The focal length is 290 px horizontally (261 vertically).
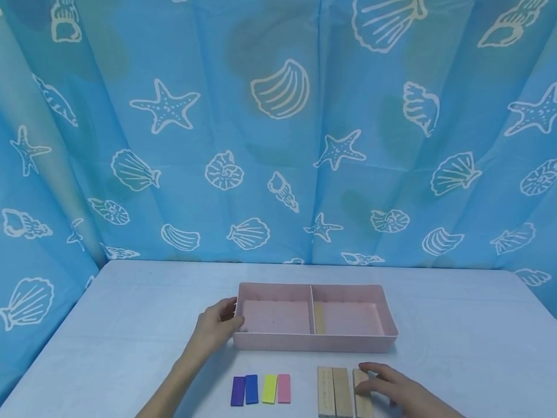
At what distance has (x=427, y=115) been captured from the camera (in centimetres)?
45.3

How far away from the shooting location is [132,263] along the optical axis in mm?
711

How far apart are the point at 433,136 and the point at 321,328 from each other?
429 millimetres

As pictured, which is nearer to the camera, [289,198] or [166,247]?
[289,198]

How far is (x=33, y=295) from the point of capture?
0.512 meters

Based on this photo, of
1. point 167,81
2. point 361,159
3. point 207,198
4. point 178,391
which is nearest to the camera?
point 178,391

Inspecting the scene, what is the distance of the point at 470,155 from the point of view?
51.7 cm

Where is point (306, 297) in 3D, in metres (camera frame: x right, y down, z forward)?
(0.059, 0.212, 0.620)

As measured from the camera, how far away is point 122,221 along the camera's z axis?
2.079ft

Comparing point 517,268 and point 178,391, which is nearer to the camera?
point 178,391

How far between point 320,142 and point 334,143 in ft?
0.120

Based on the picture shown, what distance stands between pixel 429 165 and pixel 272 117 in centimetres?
29.6

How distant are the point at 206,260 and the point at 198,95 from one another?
0.422 metres

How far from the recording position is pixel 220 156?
0.534 m

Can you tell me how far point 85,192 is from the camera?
1.995ft

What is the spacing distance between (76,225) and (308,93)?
59.3cm

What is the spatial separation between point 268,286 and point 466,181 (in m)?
0.456

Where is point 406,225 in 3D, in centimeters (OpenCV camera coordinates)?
(27.4, 4.0, 61.5)

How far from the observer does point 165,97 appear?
45.3 cm

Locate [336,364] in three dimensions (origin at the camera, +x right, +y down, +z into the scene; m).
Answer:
(0.102, 0.301, 0.501)

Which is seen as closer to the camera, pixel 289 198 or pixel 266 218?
pixel 289 198

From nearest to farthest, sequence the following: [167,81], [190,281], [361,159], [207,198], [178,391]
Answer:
[178,391] → [167,81] → [361,159] → [207,198] → [190,281]

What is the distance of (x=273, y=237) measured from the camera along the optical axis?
665 millimetres
